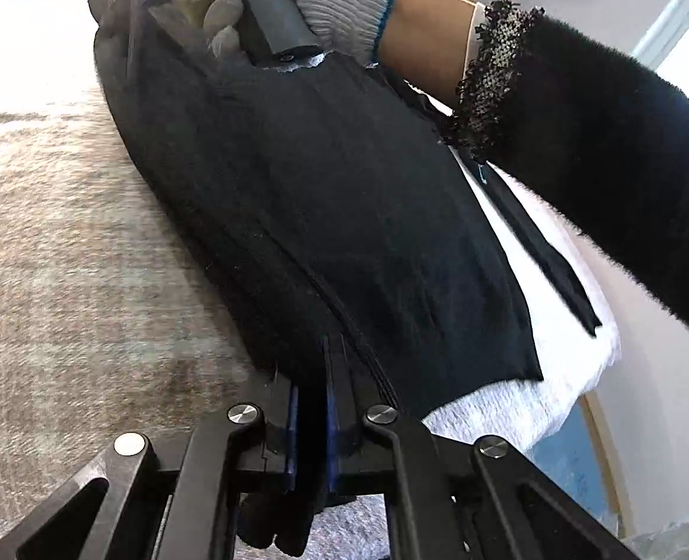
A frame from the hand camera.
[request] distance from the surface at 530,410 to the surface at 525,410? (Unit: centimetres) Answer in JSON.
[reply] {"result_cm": 1.0}
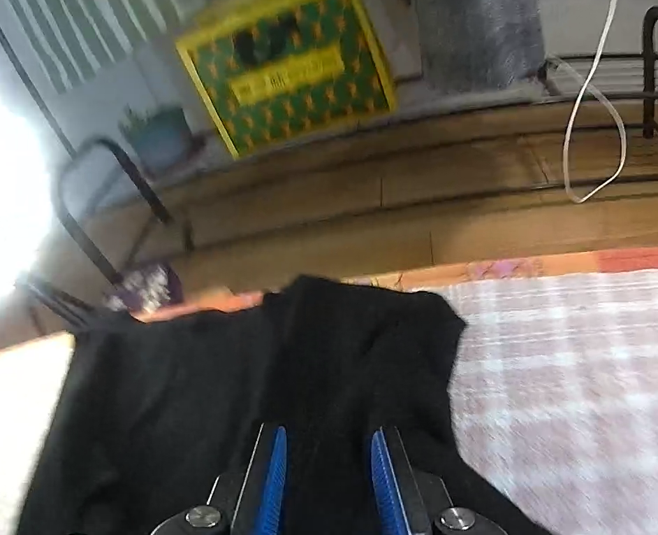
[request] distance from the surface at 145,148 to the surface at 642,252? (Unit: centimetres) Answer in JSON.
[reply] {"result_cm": 96.0}
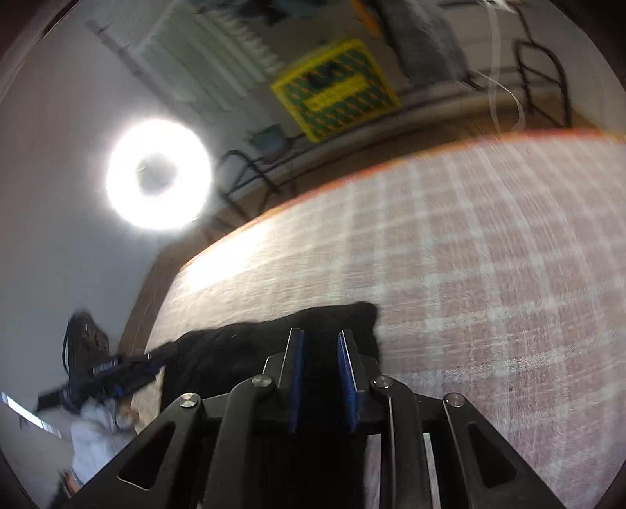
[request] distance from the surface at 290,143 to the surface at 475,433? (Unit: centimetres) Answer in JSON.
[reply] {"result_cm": 104.5}
